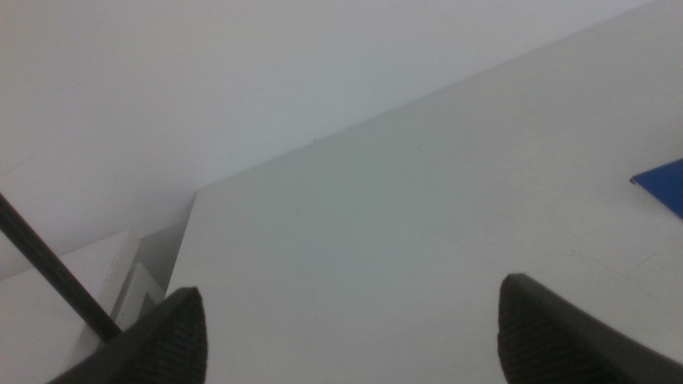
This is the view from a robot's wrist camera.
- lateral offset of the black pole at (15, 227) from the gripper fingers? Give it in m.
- left: 0.270 m
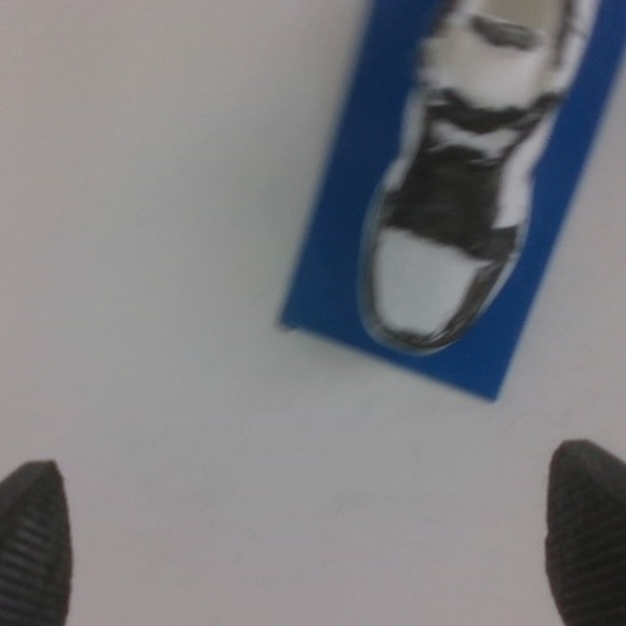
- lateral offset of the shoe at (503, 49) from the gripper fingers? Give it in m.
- right: 0.061 m
